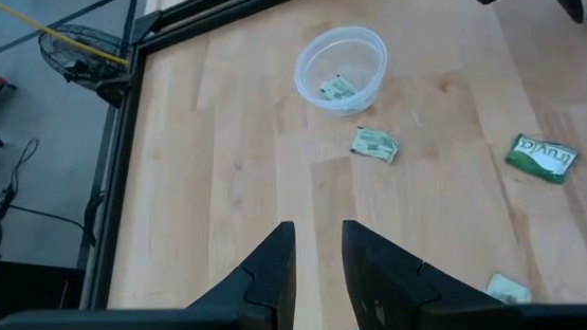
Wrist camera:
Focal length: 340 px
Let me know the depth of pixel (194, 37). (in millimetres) 596 millimetres.
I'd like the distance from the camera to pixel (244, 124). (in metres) 0.479 metres.
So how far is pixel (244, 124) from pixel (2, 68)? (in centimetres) 361.3 centimetres.
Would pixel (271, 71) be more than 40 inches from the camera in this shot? No.
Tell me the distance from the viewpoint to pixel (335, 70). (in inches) 17.3 inches.
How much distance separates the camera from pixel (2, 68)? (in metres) 2.948 metres.
